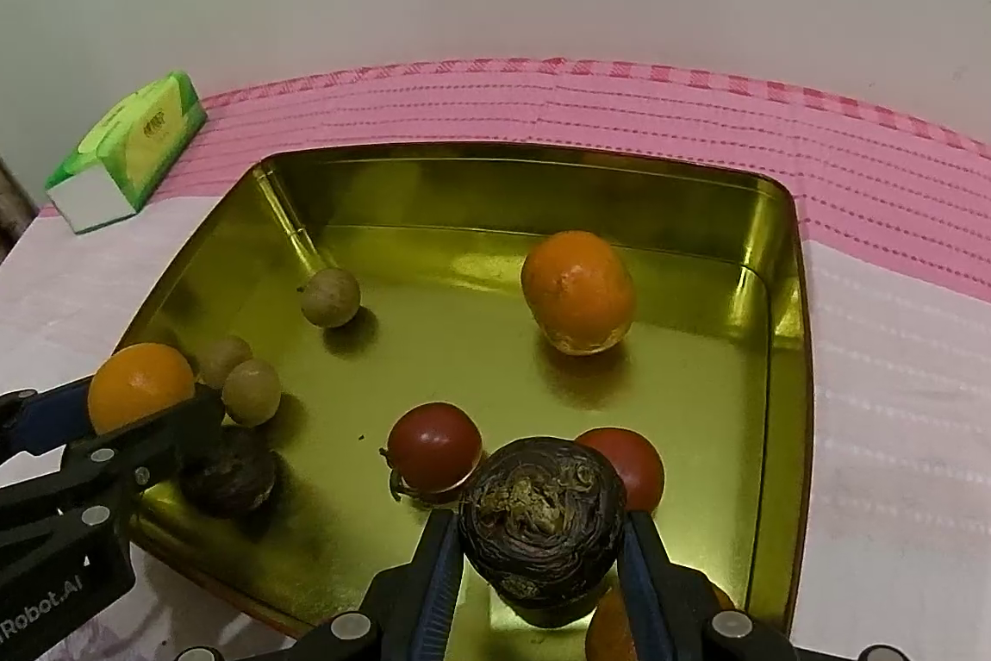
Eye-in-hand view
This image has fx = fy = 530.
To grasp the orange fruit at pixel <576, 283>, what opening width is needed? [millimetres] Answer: 34 mm
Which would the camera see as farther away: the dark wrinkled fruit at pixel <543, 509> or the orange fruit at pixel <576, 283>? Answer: The orange fruit
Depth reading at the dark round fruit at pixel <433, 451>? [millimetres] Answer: 155 mm
